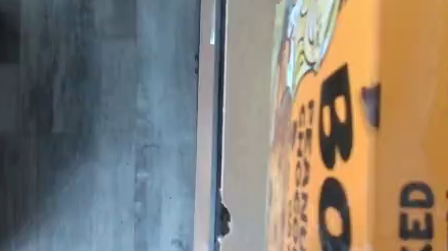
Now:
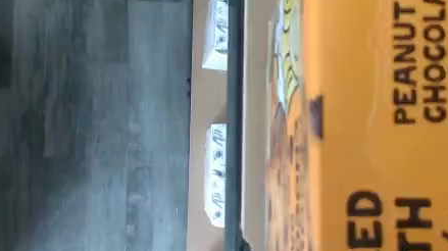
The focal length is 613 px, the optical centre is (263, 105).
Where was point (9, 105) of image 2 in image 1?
[17, 81]
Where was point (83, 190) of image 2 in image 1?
[91, 167]
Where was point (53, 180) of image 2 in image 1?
[61, 156]
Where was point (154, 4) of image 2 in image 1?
out of view
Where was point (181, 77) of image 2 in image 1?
[189, 53]
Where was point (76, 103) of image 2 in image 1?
[84, 80]
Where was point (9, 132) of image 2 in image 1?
[18, 108]
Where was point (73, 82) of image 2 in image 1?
[81, 58]
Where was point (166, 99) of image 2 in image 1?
[175, 76]
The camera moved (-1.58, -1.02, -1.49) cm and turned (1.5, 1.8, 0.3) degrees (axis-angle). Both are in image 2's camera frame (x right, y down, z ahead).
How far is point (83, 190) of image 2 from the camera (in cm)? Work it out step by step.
Match in image 1: (91, 167)
Lens distortion: small
Corrected for the turn = (91, 167) rotated by (-1.5, -1.8, -0.3) degrees = (70, 185)
Parallax in x = 70 - 83 = -13 px
Pixels from centre = 70 - 263 = -193 px
Depth = (focal length × move right - pixels from centre × move ahead) / parallax = (613 × (-1.58) - (-193) × (-1.49)) / (-13) = (-968.54 - 287.57) / (-13) = -1256.11 / (-13) = 96.6 cm
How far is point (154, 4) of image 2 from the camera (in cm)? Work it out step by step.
Match in image 1: out of view, so can't triangulate
Depth by eye ≈ 100.2 cm
